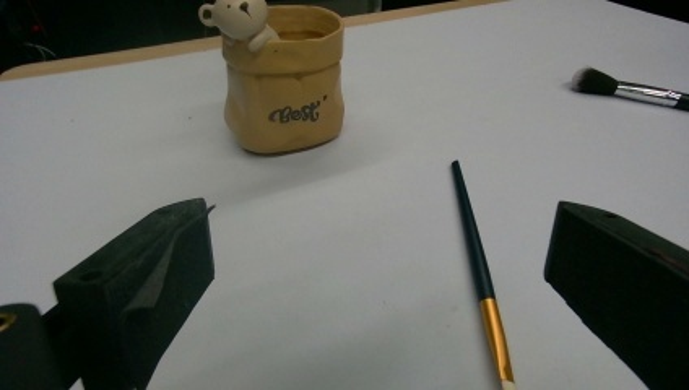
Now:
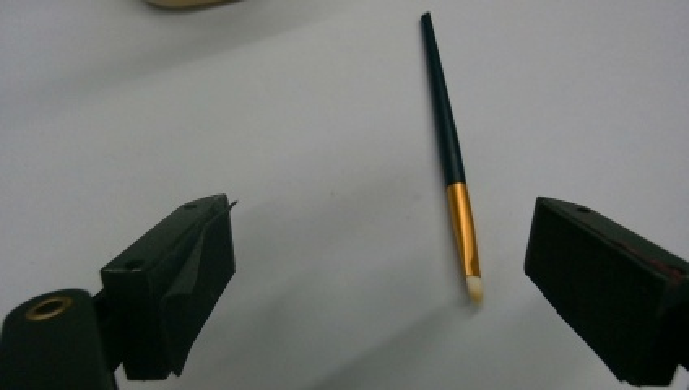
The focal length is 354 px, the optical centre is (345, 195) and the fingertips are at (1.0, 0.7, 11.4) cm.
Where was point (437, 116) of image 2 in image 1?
[468, 244]
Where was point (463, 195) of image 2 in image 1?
[494, 309]
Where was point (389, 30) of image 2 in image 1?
[425, 174]
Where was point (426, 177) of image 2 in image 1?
[462, 295]
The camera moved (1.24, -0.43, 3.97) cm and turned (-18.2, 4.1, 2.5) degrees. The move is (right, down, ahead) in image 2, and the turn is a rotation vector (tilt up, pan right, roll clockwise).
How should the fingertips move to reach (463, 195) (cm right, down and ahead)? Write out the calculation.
Same point in image 1: (494, 309)
Lens distortion: small
Corrected for the turn = (494, 309) rotated by (18.2, -4.1, -2.5) degrees = (461, 186)
Disparity in y = 186 - 195 = -9 px, too small to triangulate
Depth by eye ≈ 13.4 cm
Right of the camera = (x - centre x) * depth / focal length = (463 - 345) * 13.4 / 354 = 4.5 cm
Down from the camera = (y - centre y) * depth / focal length = (195 - 195) * 13.4 / 354 = 0.0 cm
From the fingertips = (right, down, depth) - fingertips = (4.5, 0.0, 13.4) - (1.0, 0.7, 11.4) = (3.5, -0.7, 2.0) cm
Between the fingers? no
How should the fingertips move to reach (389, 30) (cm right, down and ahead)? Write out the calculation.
Same point in image 1: (425, 174)
Lens distortion: small
Corrected for the turn = (425, 174) rotated by (18.2, -4.1, -2.5) degrees = (400, 53)
Disparity in y = 53 - 30 = 23 px
Pixels from centre = 53 - 195 = -142 px
Depth = (focal length * move down - pixels from centre * move ahead) / disparity = (354 * (-0.43) - (-142) * 3.97) / 23 = (-152.22 - (-563.74)) / 23 = 411.52 / 23 = 17.9 cm
Right of the camera = (x - centre x) * depth / focal length = (389 - 345) * 17.9 / 354 = 2.2 cm
Down from the camera = (y - centre y) * depth / focal length = (30 - 195) * 17.9 / 354 = -8.3 cm
From the fingertips = (right, down, depth) - fingertips = (2.2, -8.3, 17.9) - (1.0, 0.7, 11.4) = (1.2, -9.0, 6.5) cm
Between the fingers? no
